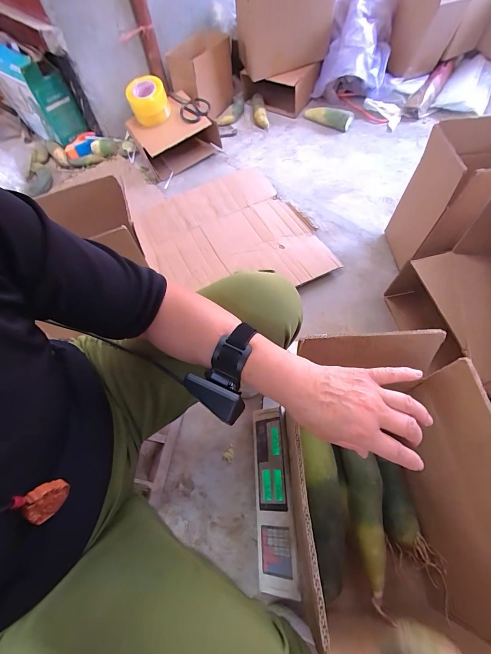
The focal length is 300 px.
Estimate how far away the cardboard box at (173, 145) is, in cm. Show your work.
Endpoints: (144, 159), (214, 121)
Physical span ≈ 32.0 cm
Span in the image = sqrt((214 - 144)^2 + (159 - 121)^2) = 80 px
Distance from the camera = focal length * physical span / span in the image = 300 * 32.0 / 80 = 120.0 cm
